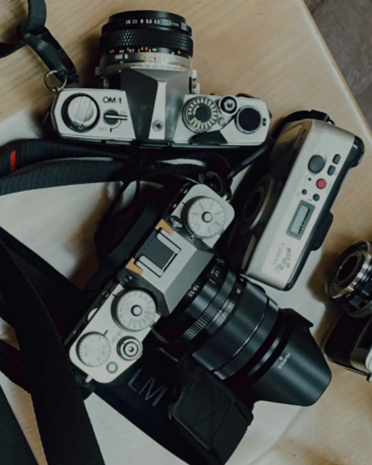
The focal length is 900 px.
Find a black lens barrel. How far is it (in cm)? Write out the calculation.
Pixel: (146, 32)
Edge pixels: (102, 31), (190, 34)
Size in pixels = √((190 - 102)² + (34 - 31)²) = 88 px
Actual size ≈ 5.4 cm
Distance from the camera = focal length · actual size / size in pixels = 900 · 5.4 / 88 = 55.2 cm
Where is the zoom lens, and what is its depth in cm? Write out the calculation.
Pixel: (248, 339)
Edge pixels: (185, 296), (323, 389)
Size in pixels = √((323 - 185)² + (389 - 296)²) = 166 px
Actual size ≈ 10.8 cm
Distance from the camera = focal length · actual size / size in pixels = 900 · 10.8 / 166 = 58.6 cm
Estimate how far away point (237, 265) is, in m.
0.594
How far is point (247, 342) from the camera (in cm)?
57.9
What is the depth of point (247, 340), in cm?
57.9
